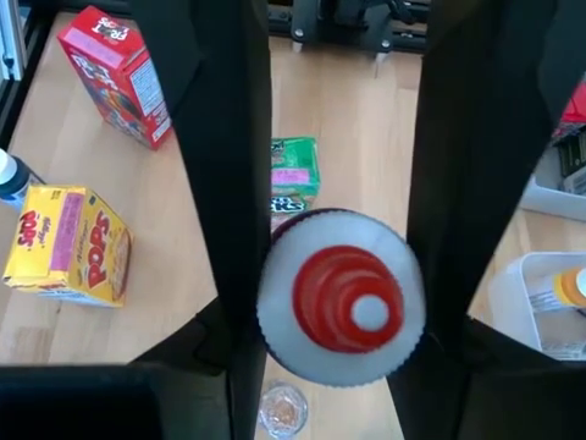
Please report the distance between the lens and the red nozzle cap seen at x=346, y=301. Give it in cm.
around 5.4 centimeters
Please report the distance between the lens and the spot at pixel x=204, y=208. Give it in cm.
around 5.8 centimeters
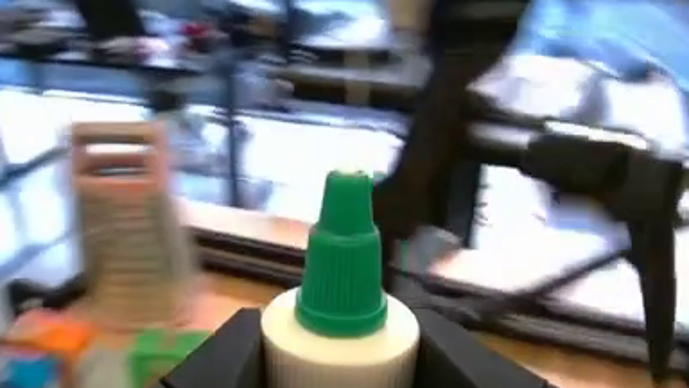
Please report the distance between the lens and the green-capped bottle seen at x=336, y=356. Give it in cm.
around 8.6 centimeters
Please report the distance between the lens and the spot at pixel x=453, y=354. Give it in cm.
around 8.5 centimeters
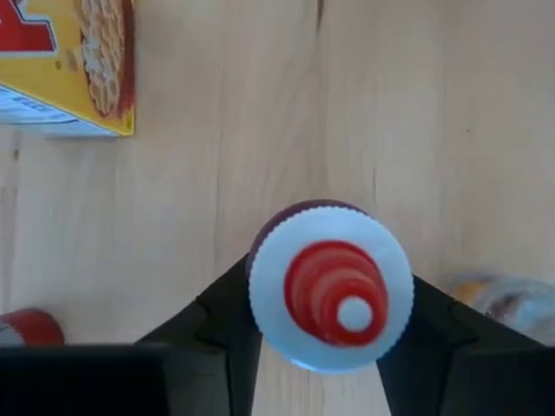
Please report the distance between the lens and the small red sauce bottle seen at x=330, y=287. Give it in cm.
around 5.4 centimeters
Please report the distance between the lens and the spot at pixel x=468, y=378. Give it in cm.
around 5.5 centimeters
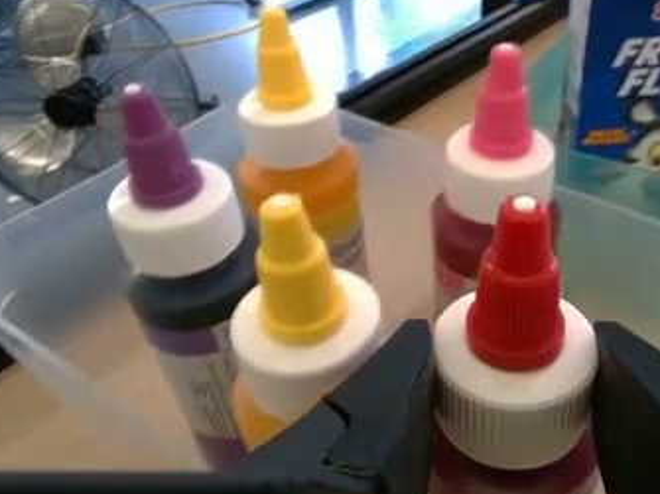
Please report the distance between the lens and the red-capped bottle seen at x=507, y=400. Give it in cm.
around 8.7 centimeters
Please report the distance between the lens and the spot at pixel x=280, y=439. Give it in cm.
around 6.7 centimeters
